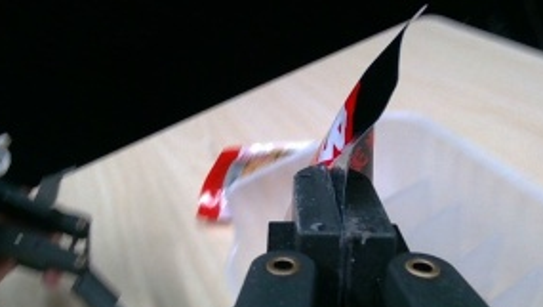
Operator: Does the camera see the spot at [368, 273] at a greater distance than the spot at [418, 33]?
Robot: no
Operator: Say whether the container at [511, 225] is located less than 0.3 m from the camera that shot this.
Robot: yes
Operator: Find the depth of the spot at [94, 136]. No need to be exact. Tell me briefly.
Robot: Looks like 1.03 m.
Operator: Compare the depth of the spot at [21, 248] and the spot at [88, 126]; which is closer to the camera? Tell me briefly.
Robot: It looks like the spot at [21, 248] is nearer.
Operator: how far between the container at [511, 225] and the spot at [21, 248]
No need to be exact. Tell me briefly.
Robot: Approximately 0.25 m.
